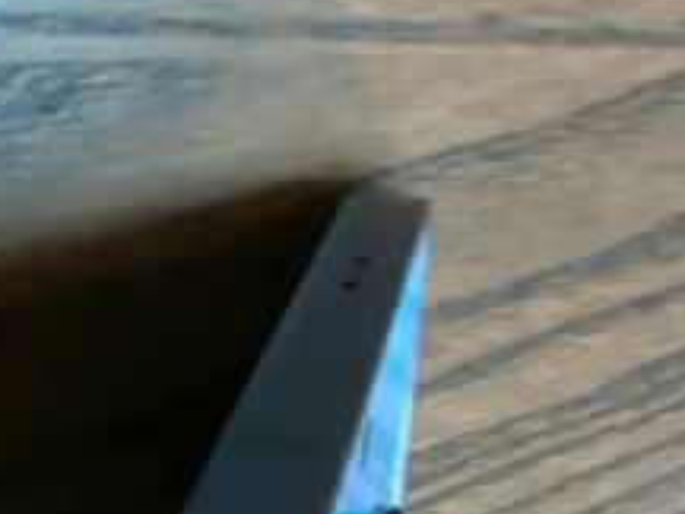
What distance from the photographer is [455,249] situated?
0.369ft

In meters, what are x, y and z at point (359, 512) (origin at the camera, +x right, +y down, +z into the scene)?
(0.001, 0.020, 0.083)

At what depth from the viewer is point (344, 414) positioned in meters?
0.080

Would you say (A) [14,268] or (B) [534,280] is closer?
(A) [14,268]

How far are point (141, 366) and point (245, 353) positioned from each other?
11 mm

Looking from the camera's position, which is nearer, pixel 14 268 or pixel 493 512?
pixel 14 268

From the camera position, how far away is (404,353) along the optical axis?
0.312 ft

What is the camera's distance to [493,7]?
0.337 feet

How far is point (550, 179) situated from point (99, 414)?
0.055m

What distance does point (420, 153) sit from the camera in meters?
0.105

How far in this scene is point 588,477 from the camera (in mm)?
142

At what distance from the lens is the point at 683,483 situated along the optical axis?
15.6 centimetres

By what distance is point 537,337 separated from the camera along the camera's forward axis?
12.6 cm

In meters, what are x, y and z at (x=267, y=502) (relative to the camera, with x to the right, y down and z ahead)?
(-0.005, 0.017, 0.073)

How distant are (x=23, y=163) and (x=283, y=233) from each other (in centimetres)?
2.7

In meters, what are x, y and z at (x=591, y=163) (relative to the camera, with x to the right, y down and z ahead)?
(0.028, -0.011, 0.119)

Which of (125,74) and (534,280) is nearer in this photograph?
(125,74)

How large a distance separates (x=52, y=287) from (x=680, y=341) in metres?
0.088

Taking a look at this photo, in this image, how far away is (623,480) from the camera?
0.482 ft

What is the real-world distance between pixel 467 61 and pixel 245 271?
0.100 ft

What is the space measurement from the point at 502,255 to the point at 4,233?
0.056 metres
